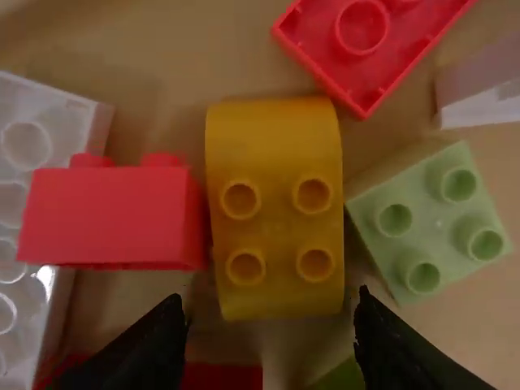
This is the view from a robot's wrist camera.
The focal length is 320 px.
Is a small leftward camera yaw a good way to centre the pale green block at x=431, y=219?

no

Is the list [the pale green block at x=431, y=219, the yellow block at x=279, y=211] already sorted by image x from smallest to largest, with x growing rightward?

no

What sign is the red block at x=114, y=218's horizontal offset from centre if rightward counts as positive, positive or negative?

negative

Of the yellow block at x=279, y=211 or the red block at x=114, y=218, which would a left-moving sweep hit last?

the red block

